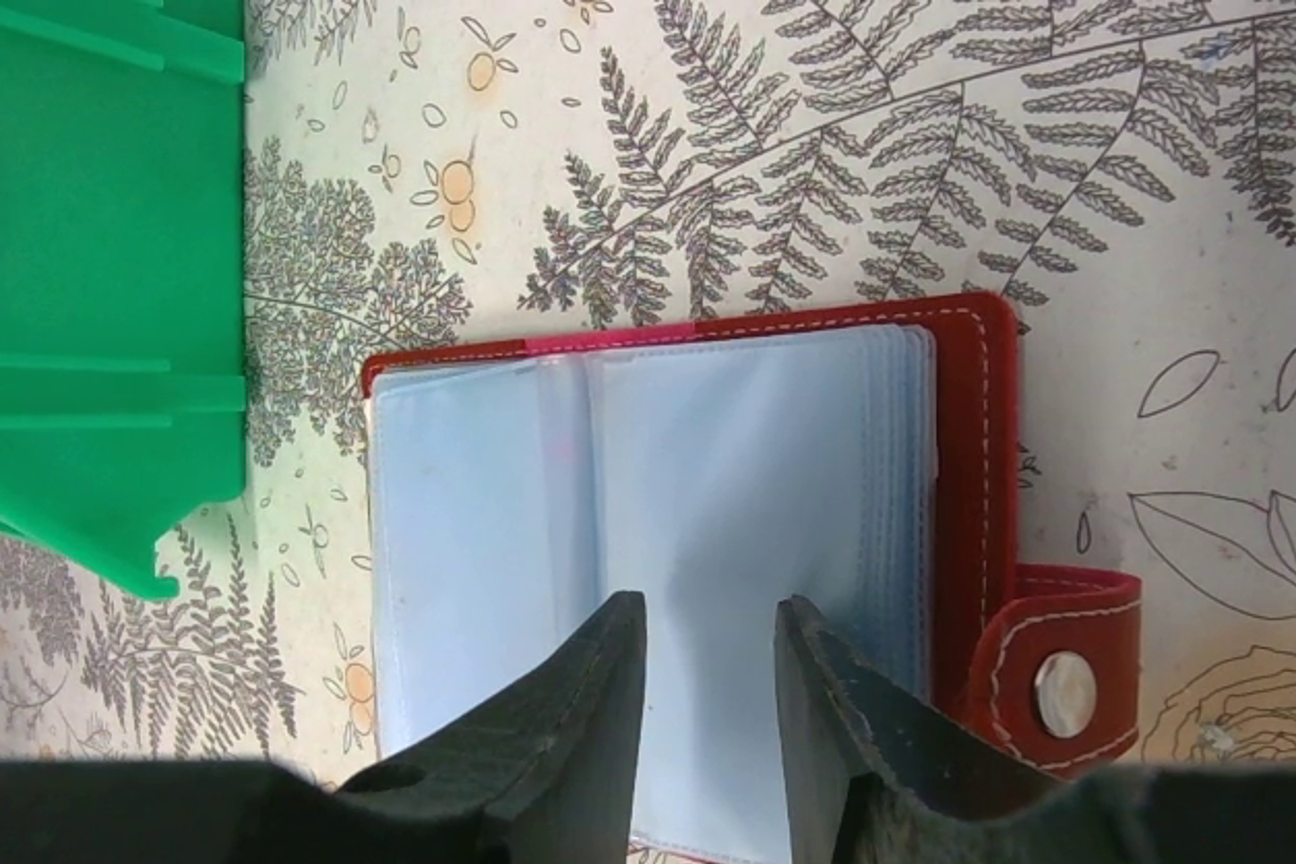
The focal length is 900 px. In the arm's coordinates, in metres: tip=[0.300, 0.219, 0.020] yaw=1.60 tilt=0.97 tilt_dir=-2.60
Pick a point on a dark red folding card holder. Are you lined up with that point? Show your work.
Dark red folding card holder: at (1017, 610)
Where the gripper would land if it went straight down: (734, 609)
Gap right in the image: about 0.056 m
Gap up in the image: about 0.010 m
Image right, in the arm's axes = (cos(yaw), sin(yaw)) = (cos(1.60), sin(1.60)) = (-0.029, 1.000)
Image up, in the arm's axes = (-sin(yaw), cos(yaw)) = (-1.000, -0.029)
Move = gap right * image right + gap up * image up = 0.056 * (-0.029, 1.000) + 0.010 * (-1.000, -0.029) = (-0.012, 0.056) m
Target = tip + move = (0.300, 0.219) + (-0.012, 0.056) = (0.288, 0.275) m
Length of the move = sqrt((-0.012)^2 + 0.056^2) = 0.057 m
Lined up (within 0.02 m)? 0.057 >= 0.02, so no
